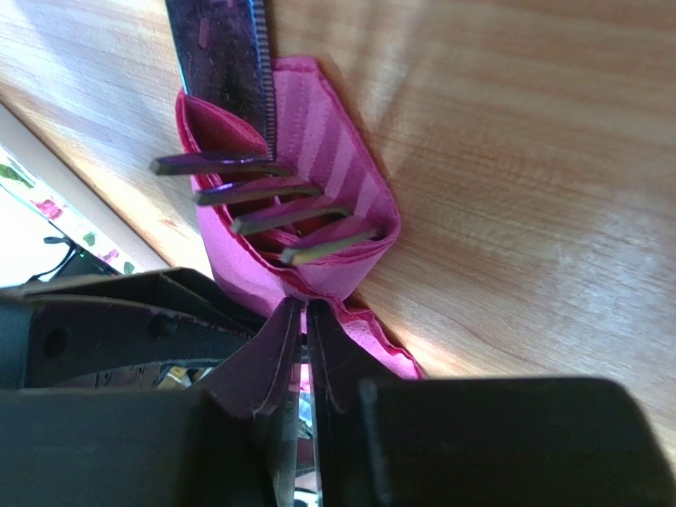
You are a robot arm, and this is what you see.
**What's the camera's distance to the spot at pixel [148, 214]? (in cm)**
The spot at pixel [148, 214] sits about 22 centimeters away.

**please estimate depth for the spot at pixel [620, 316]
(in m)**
Roughly 0.07 meters from the viewpoint.

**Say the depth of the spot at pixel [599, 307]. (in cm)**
I'd say 8 centimeters.

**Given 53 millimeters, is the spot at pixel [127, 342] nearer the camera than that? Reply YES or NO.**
NO

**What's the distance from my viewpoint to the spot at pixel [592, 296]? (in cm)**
Close to 7 centimeters.

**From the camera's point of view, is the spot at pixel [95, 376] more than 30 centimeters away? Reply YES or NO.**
NO

